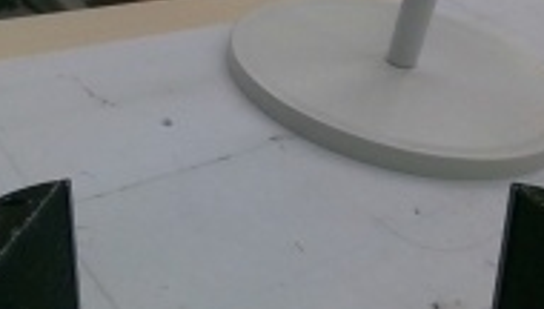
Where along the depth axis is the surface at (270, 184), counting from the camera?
Around 0.287 m
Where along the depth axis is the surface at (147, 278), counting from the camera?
Around 0.225 m
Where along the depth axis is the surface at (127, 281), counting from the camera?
Around 0.221 m
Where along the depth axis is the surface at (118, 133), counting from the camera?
Around 0.301 m
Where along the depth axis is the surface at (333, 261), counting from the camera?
Around 0.251 m
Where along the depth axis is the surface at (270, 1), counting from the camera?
Around 0.493 m
